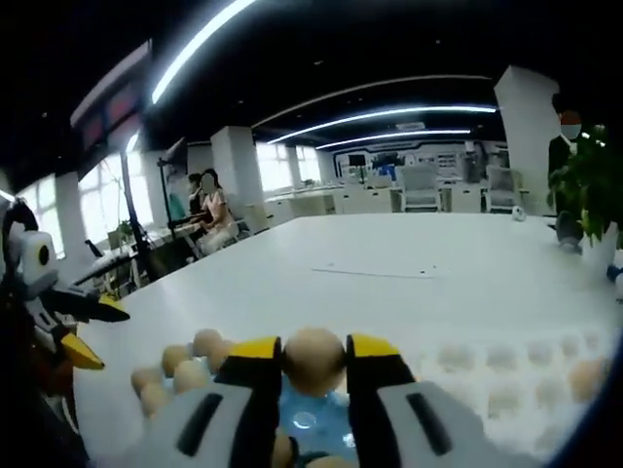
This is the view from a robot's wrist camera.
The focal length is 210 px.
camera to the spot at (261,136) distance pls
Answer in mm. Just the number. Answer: 4962
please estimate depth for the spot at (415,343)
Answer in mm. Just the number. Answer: 197
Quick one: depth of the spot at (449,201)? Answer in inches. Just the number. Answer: 81.3
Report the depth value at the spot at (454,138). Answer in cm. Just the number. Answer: 452.0
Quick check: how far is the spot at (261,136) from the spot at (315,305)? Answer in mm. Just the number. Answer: 5716
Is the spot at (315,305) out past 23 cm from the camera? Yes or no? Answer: Yes
